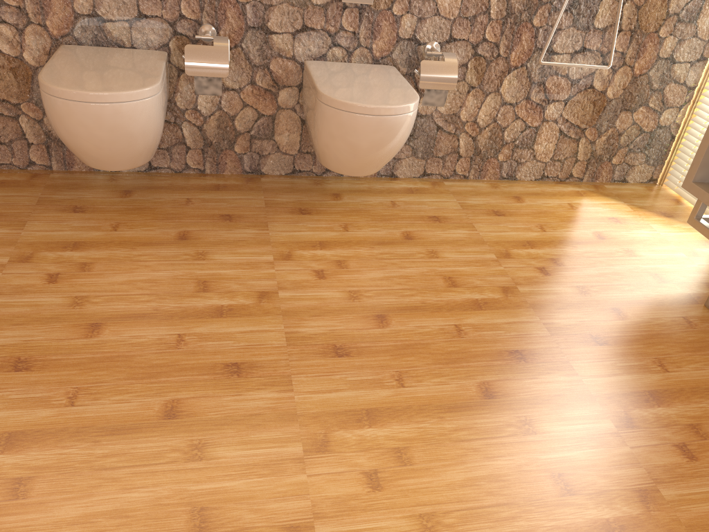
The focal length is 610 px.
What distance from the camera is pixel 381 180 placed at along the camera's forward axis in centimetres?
276

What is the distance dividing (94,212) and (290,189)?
77 centimetres

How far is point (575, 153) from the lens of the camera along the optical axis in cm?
288

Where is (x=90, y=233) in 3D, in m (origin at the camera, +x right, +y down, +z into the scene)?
(-0.91, -0.11, 2.12)

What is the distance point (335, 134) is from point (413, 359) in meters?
0.84

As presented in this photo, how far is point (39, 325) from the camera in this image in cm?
171

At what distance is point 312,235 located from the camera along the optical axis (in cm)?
228

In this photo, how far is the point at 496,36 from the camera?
2497mm

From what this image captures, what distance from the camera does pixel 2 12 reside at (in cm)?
212

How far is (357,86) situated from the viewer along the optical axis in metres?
2.19

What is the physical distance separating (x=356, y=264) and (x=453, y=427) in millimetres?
763

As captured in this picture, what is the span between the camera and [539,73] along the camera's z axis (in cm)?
262

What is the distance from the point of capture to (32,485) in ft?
4.23

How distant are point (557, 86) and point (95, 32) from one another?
1875 mm

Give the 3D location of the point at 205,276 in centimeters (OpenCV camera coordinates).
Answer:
(-48, 3, 199)

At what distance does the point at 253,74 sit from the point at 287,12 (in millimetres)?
269

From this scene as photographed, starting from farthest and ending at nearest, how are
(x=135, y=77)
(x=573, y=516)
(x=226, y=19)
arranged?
(x=226, y=19) → (x=135, y=77) → (x=573, y=516)

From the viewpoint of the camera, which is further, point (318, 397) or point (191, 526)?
point (318, 397)

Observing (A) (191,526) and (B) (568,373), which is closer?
(A) (191,526)

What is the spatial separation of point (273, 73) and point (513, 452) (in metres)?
1.67

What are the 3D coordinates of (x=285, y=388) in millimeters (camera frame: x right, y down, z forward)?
(-181, 320, 1610)

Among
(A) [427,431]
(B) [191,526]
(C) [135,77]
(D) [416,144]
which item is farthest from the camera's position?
(D) [416,144]

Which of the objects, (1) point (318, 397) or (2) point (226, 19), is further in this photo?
(2) point (226, 19)
